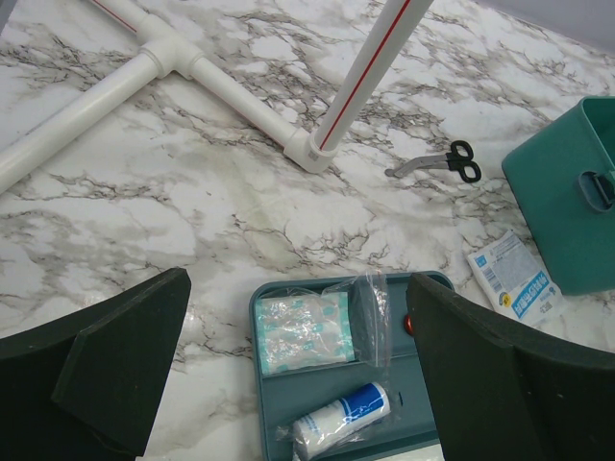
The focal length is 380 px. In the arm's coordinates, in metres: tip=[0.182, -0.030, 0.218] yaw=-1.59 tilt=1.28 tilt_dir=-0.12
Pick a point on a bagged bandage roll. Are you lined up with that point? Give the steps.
Bagged bandage roll: at (321, 429)
Going straight down, the gripper lands at: (229, 342)
Gap right in the image ≈ 0.074 m
Gap up in the image ≈ -0.070 m
Image right, in the arm's axes = (cos(yaw), sin(yaw)) = (cos(-1.59), sin(-1.59)) = (-0.019, -1.000)
Image up, in the arm's axes = (-sin(yaw), cos(yaw)) = (1.000, -0.019)
Move = gap right × image right + gap up × image up = 0.074 × (-0.019, -1.000) + (-0.070) × (1.000, -0.019) = (-0.071, -0.073) m
Goal = tip + move = (0.182, -0.030) + (-0.071, -0.073) = (0.111, -0.103) m
Distance to move = √((-0.071)² + (-0.073)²) = 0.102 m
Lined up (within 0.02 m)? 0.102 ≥ 0.02, so no
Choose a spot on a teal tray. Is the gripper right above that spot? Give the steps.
Teal tray: at (289, 394)
Going straight down, the gripper lands at: (229, 342)
Gap right in the image ≈ 0.055 m
Gap up in the image ≈ -0.043 m
Image right, in the arm's axes = (cos(yaw), sin(yaw)) = (cos(-1.59), sin(-1.59)) = (-0.019, -1.000)
Image up, in the arm's axes = (-sin(yaw), cos(yaw)) = (1.000, -0.019)
Move = gap right × image right + gap up × image up = 0.055 × (-0.019, -1.000) + (-0.043) × (1.000, -0.019) = (-0.044, -0.054) m
Goal = tip + move = (0.182, -0.030) + (-0.044, -0.054) = (0.138, -0.084) m
Distance to move = √((-0.044)² + (-0.054)²) = 0.070 m
Lined up (within 0.02 m)? 0.070 ≥ 0.02, so no
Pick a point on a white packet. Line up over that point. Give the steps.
White packet: at (520, 288)
Going straight down, the gripper lands at: (229, 342)
Gap right in the image ≈ 0.330 m
Gap up in the image ≈ 0.068 m
Image right, in the arm's axes = (cos(yaw), sin(yaw)) = (cos(-1.59), sin(-1.59)) = (-0.019, -1.000)
Image up, in the arm's axes = (-sin(yaw), cos(yaw)) = (1.000, -0.019)
Move = gap right × image right + gap up × image up = 0.330 × (-0.019, -1.000) + 0.068 × (1.000, -0.019) = (0.062, -0.331) m
Goal = tip + move = (0.182, -0.030) + (0.062, -0.331) = (0.244, -0.361) m
Distance to move = √(0.062² + (-0.331)²) = 0.337 m
Lined up before moving (within 0.02 m)? 0.337 ≥ 0.02, so no
